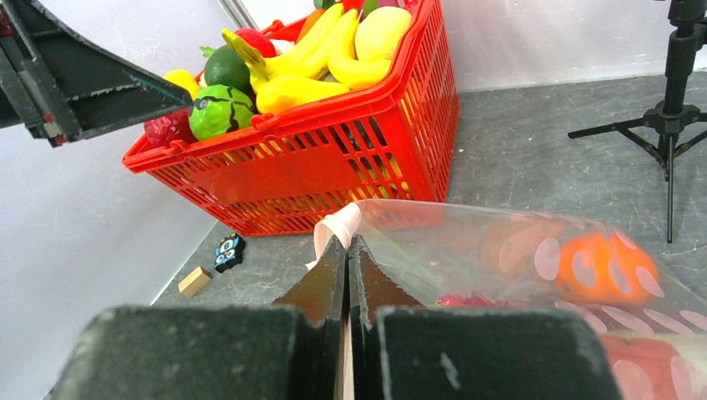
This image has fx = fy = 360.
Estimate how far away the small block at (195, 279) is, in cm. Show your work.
Physical size ≈ 5.6 cm
Endpoints: (182, 293), (205, 271)
Size in pixels = √((205 - 182)² + (293 - 271)²) = 32 px
Distance from the camera = focal length × physical size / size in pixels = 360 × 5.6 / 32 = 63.0 cm
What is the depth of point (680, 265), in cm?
32.8
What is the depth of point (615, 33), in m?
0.494
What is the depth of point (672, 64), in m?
0.317
